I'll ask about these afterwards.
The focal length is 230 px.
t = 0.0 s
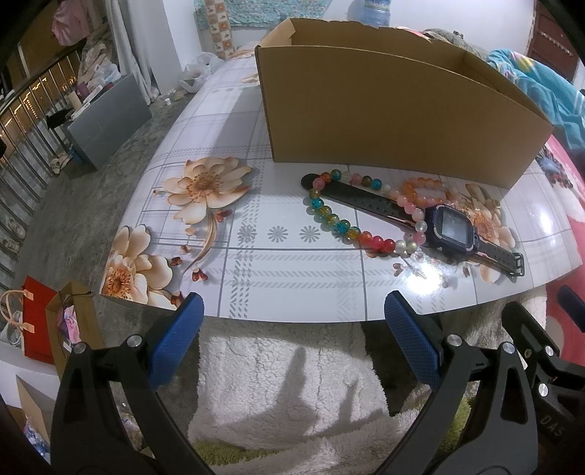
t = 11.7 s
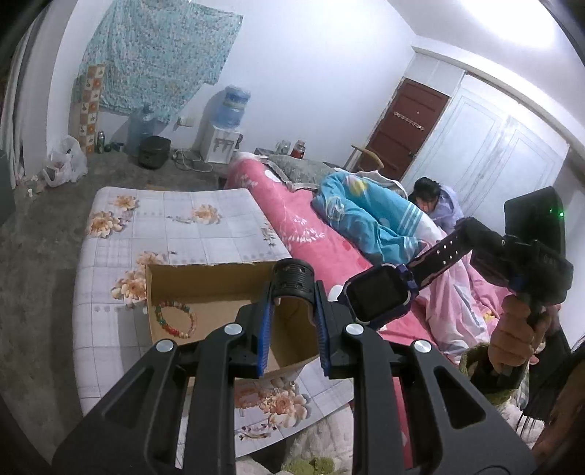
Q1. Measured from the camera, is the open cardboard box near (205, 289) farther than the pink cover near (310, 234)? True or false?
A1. False

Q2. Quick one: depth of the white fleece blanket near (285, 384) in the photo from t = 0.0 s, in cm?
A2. 14.1 centimetres

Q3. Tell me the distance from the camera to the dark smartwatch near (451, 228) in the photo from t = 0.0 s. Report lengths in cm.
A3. 14.8 centimetres

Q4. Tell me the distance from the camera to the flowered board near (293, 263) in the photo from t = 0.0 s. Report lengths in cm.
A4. 15.8 centimetres

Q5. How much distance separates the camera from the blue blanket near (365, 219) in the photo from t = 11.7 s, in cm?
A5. 85.5 centimetres

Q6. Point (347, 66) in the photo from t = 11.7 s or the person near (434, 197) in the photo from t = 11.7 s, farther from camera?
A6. Point (347, 66) in the photo from t = 11.7 s

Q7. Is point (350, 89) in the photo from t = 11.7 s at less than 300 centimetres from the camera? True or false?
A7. True

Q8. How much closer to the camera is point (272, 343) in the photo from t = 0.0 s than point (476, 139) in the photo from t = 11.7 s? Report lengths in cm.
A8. 172.3 centimetres

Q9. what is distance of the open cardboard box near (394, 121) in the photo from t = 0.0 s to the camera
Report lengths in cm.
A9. 14.8 centimetres

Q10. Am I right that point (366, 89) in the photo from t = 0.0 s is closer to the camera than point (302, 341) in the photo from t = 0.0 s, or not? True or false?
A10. True

